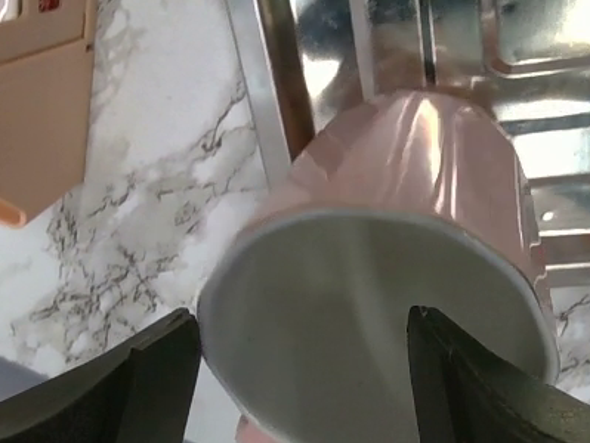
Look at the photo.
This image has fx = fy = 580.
Please estimate how far the pink cup at pixel (414, 167) lies from the spot at (572, 409).
Options: 6.9 centimetres | 14.3 centimetres | 29.6 centimetres | 61.2 centimetres
Answer:
6.9 centimetres
The spot at (357, 427) and the spot at (572, 409): which of them is farther from the lens?
Options: the spot at (357, 427) | the spot at (572, 409)
Answer:
the spot at (357, 427)
how far the spot at (306, 362) from the spot at (435, 115)
Options: 17.7 centimetres | 8.2 centimetres
Answer:
8.2 centimetres
is the pink cup at pixel (414, 167) closer than 17 centimetres to the camera
Options: No | Yes
Answer:
Yes
What distance separates the spot at (289, 372) from the spot at (567, 42)?
Options: 14.5 centimetres | 3.4 centimetres | 1.6 centimetres | 7.0 centimetres
Answer:
14.5 centimetres
